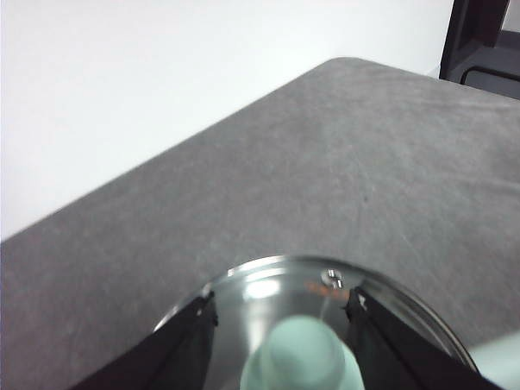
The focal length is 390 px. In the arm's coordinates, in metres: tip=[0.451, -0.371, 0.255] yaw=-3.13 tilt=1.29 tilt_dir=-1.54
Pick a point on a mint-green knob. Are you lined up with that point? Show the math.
Mint-green knob: pixel (303, 366)
Going straight down, the gripper lands at: (291, 353)
Gap right in the image: about 0.004 m
Gap up in the image: about -0.004 m
Image right, in the arm's axes = (cos(yaw), sin(yaw)) = (cos(-3.13), sin(-3.13)) = (-1.000, -0.012)
Image up, in the arm's axes = (-sin(yaw), cos(yaw)) = (0.012, -1.000)
Move = gap right * image right + gap up * image up = 0.004 * (-1.000, -0.012) + (-0.004) * (0.012, -1.000) = (-0.004, 0.004) m
Goal = tip + move = (0.451, -0.371) + (-0.004, 0.004) = (0.447, -0.367) m
Length of the move = sqrt((-0.004)^2 + 0.004^2) = 0.006 m
Lined up (within 0.02 m)? 0.006 < 0.02, so yes
